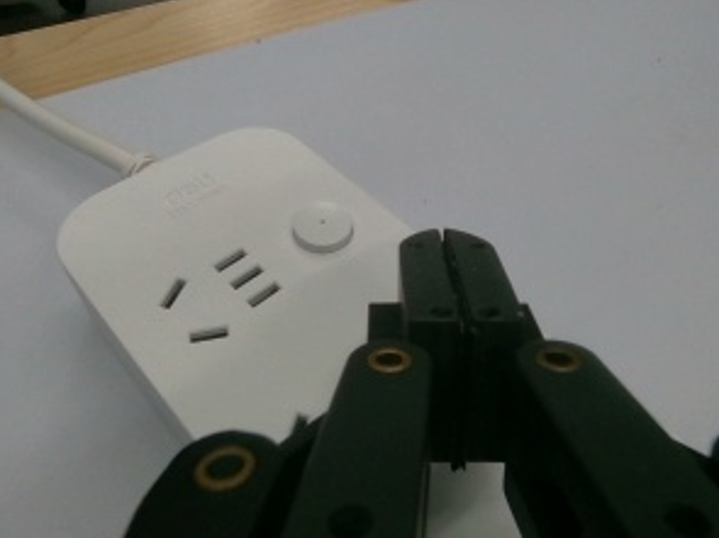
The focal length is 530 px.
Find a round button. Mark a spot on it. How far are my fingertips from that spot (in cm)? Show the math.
Where the fingertips would meet: pixel (433, 281), depth ≈ 11.4 cm
Round button: pixel (325, 227), depth ≈ 12.5 cm
Forward = object depth − fingertip depth = 12.5 − 11.4 = 1.1 cm
Right of the fingertips ≈ -2.4 cm
Down from the fingertips ≈ -1.2 cm
Straight-line distance = √(forward² + right² + down²) = √(1.1² + (-2.4)² + (-1.2)²) = 2.9 cm
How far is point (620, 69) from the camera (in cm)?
24.9
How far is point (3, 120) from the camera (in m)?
0.189
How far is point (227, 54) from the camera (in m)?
0.226
